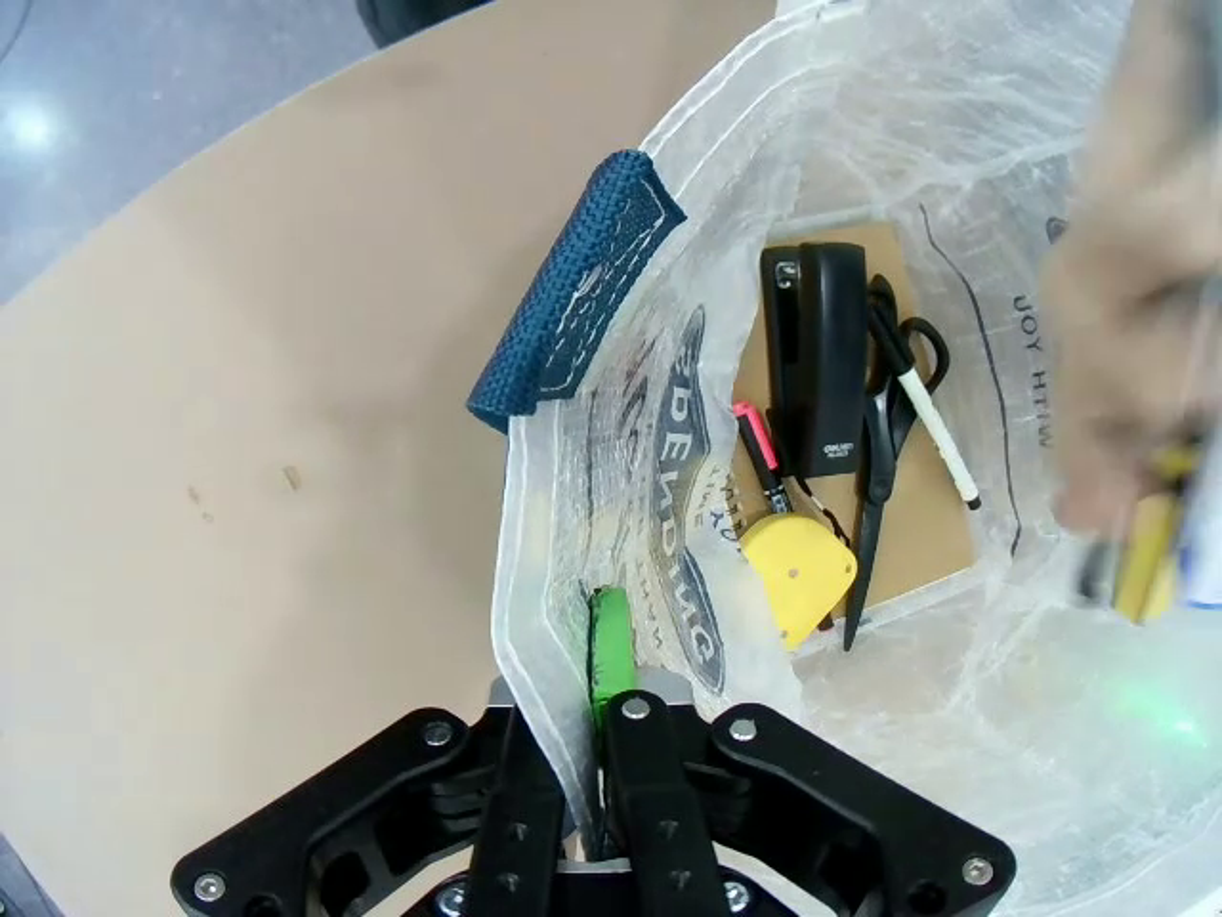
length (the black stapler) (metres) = 0.107
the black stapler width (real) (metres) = 0.045
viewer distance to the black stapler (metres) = 0.296
